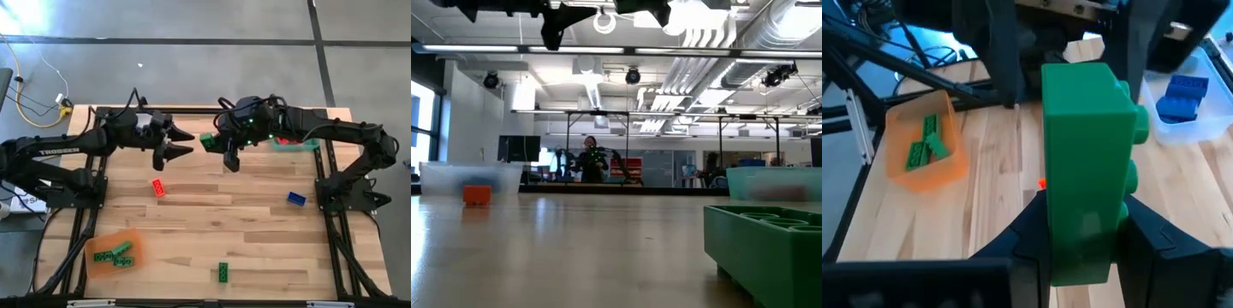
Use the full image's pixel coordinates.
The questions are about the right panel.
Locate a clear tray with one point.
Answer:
(1215, 117)

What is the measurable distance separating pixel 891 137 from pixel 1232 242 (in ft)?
1.97

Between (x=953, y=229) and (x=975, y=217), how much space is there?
0.04 meters

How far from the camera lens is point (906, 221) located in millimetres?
497

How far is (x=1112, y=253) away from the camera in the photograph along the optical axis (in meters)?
0.09

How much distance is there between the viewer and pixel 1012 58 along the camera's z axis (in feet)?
0.46

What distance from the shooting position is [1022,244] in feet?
0.21

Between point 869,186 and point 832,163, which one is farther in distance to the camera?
point 832,163

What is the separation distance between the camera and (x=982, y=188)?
503 millimetres

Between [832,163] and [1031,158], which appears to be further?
[832,163]

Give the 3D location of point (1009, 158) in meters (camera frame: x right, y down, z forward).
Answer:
(-0.032, 0.009, 0.529)

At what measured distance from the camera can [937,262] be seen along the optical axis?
0.04 m

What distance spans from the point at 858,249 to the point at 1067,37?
487 millimetres

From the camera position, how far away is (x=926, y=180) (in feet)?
1.65

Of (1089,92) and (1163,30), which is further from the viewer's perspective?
(1163,30)

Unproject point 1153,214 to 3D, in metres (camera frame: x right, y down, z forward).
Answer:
(0.037, 0.018, 0.078)

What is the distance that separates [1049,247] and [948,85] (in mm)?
551

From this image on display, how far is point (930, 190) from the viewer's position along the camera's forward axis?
523 millimetres
